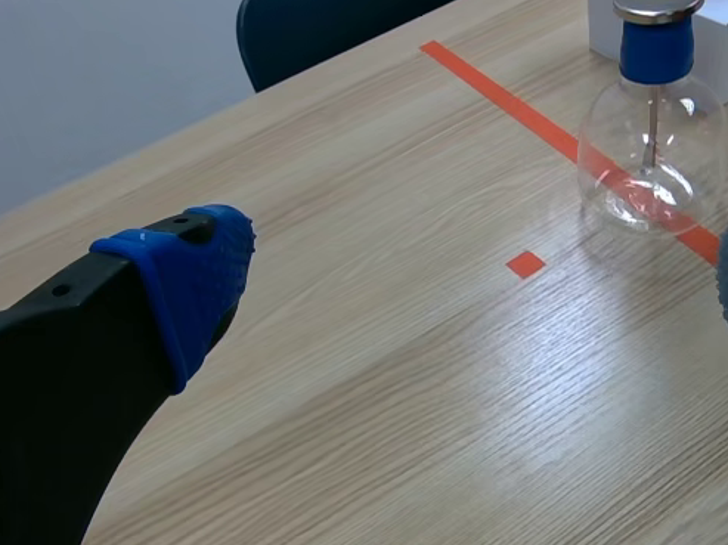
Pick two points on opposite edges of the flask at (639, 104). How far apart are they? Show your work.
True size ≈ 7.4 cm
Endpoints: (592, 104), (721, 104)
Apparent size = 721 - 592 = 129 px
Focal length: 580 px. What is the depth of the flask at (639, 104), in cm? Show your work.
Depth = focal length × true size / apparent size = 580 × 7.4 / 129 = 33.3 cm
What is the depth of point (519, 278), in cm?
39.2
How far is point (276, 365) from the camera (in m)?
0.382
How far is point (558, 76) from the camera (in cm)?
54.5
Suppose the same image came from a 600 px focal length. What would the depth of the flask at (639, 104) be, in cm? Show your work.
Depth = focal length × true size / apparent size = 600 × 7.4 / 129 = 34.4 cm
